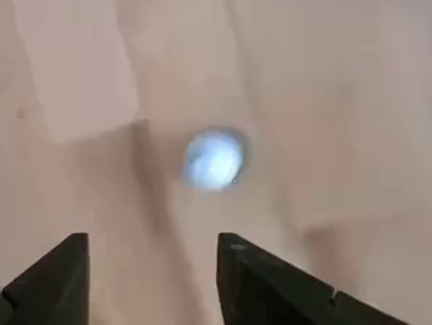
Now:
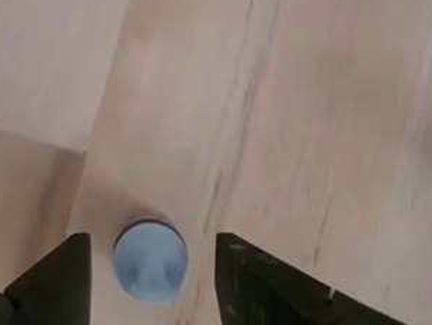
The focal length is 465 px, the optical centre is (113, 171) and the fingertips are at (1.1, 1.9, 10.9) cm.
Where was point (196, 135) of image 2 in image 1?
[213, 62]
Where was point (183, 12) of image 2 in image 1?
out of view
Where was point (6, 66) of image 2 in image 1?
[66, 95]
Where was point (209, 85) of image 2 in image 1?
[200, 24]
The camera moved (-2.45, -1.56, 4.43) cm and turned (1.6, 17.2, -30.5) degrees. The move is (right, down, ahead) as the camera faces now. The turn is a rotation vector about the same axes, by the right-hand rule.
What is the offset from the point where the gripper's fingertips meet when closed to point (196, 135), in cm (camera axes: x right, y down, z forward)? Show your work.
Match in image 1: (213, 62)
Lens distortion: small
Without the rotation = (213, 62) rotated by (-1.6, -17.2, 30.5) degrees = (114, 106)
Parallax in x = 114 − 196 = -82 px
Pixels from centre = 114 − 113 = 1 px
Depth = (focal length × move right − pixels from centre × move ahead) / parallax = (465 × (-2.45) − 1 × 4.43) / (-82) = (-1139.25 − 4.43) / (-82) = -1143.68 / (-82) = 13.9 cm
Right of the camera = (x − centre x) × depth / focal length = (196 − 113) × 13.9 / 465 = 2.5 cm
Down from the camera = (y − centre y) × depth / focal length = (135 − 171) × 13.9 / 465 = -1.1 cm
Offset = (right, down, depth) − fingertips = (2.5, -1.1, 13.9) − (1.1, 1.9, 10.9) = (1.4, -3.0, 3.0) cm
If I closed now, would that point be between the fingertips? no
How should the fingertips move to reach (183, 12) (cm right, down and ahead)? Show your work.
Match in image 1: out of view, so can't triangulate
Estimated depth ≈ 13.9 cm
Right of the camera = (x − centre x) × depth / focal length = (183 − 113) × 13.9 / 465 = 2.1 cm
Down from the camera = (y − centre y) × depth / focal length = (12 − 171) × 13.9 / 465 = -4.8 cm
Offset = (right, down, depth) − fingertips = (2.1, -4.8, 13.9) − (1.1, 1.9, 10.9) = (1.0, -6.7, 3.0) cm
If I closed now, would that point be between the fingertips? no
